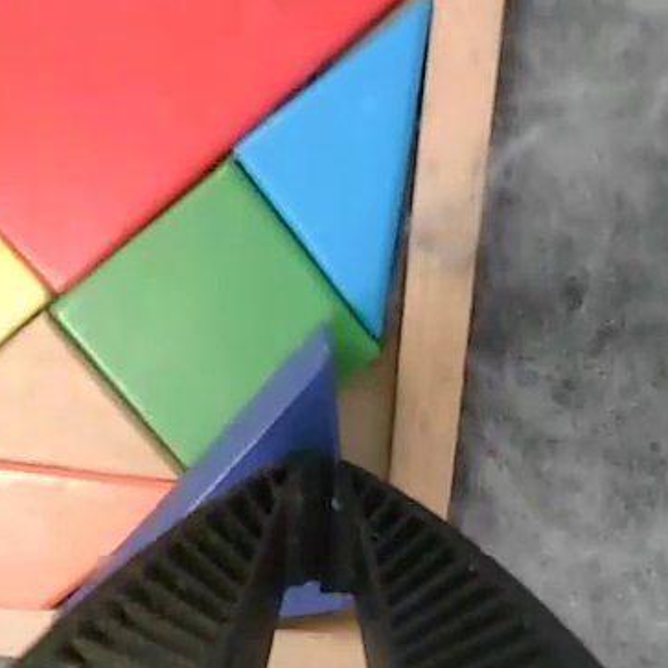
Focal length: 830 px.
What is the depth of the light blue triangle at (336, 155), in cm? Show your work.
Actual size ≈ 2.4 cm
Edges: (241, 142), (408, 165)
Apparent size = √((408 - 241)² + (165 - 142)²) = 169 px
Depth = focal length × actual size / apparent size = 830 × 2.4 / 169 = 11.8 cm
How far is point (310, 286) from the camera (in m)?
0.123
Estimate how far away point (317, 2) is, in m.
0.114
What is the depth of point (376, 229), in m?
0.121
